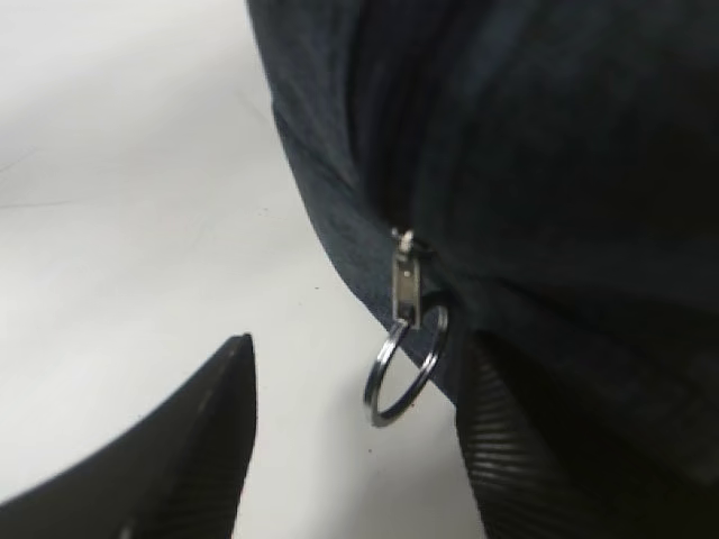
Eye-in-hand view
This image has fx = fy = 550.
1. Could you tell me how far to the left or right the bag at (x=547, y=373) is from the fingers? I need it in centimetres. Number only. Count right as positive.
+3.3
